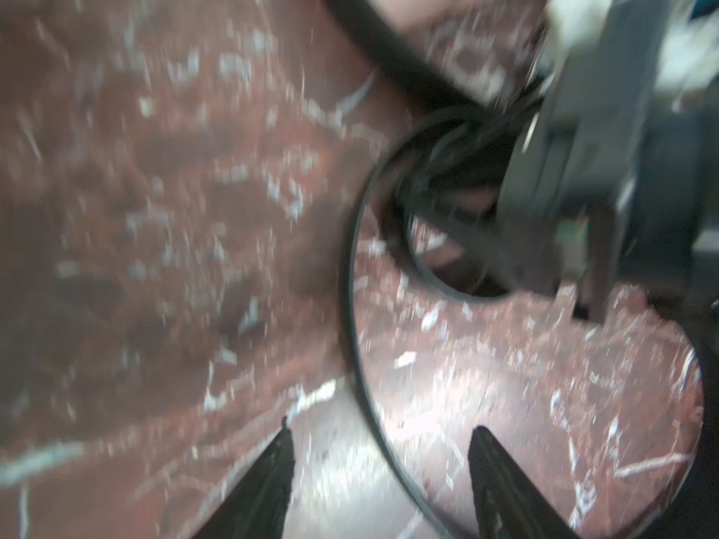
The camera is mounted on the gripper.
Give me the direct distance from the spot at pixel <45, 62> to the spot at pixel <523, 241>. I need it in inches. 8.7 in.
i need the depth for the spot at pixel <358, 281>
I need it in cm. 18.1 cm.
